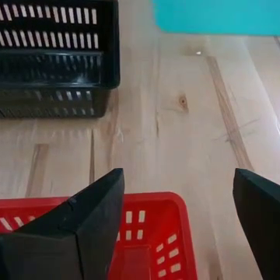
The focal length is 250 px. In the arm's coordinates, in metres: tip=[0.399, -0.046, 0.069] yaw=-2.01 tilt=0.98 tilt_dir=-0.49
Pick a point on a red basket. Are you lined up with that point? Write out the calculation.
Red basket: at (145, 225)
Going straight down, the gripper lands at: (175, 202)
Gap right in the picture ~ -0.015 m
Gap up in the picture ~ -0.004 m
Picture right, in the arm's axes = (cos(yaw), sin(yaw)) = (cos(-2.01), sin(-2.01)) = (-0.425, -0.905)
Picture up, in the arm's axes = (-sin(yaw), cos(yaw)) = (0.905, -0.425)
Move = gap right * picture right + gap up * picture up = -0.015 * (-0.425, -0.905) + (-0.004) * (0.905, -0.425) = (0.003, 0.015) m
Goal = tip + move = (0.399, -0.046) + (0.003, 0.015) = (0.402, -0.031) m
Distance to move = sqrt(0.003**2 + 0.015**2) = 0.015 m
Lined up (within 0.02 m)? 0.015 < 0.02, so yes
